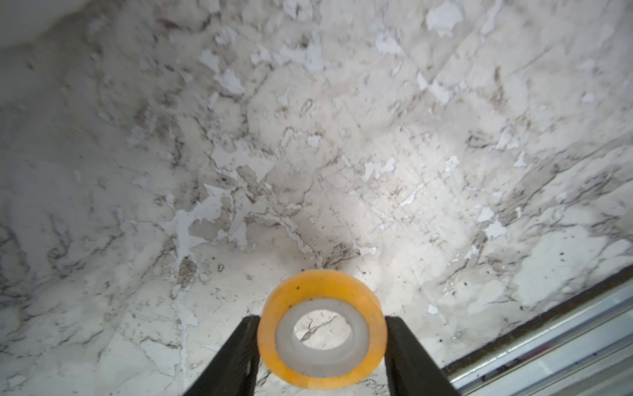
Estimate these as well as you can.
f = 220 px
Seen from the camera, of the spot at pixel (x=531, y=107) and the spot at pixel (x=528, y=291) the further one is the spot at pixel (x=528, y=291).
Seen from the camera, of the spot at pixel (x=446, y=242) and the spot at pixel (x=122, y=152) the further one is the spot at pixel (x=446, y=242).
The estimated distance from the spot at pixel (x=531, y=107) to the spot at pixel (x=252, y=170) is 14.5 centimetres.
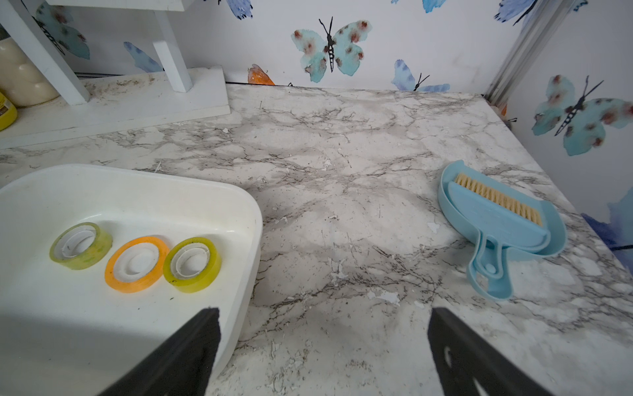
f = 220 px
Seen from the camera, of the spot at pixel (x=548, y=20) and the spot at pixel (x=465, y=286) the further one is the spot at pixel (x=548, y=20).
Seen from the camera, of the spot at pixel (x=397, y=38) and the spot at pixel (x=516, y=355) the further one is the spot at pixel (x=397, y=38).
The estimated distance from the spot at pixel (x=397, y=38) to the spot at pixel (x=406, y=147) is 21.8 centimetres.
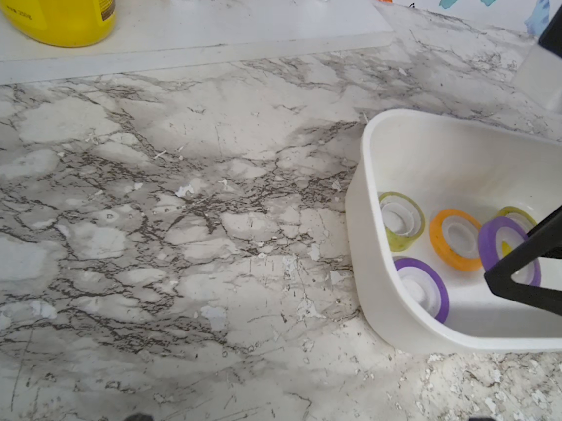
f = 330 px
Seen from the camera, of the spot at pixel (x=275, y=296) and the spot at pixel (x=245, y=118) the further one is the spot at pixel (x=245, y=118).
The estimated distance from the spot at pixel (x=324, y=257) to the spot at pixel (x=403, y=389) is 9.7 centimetres.
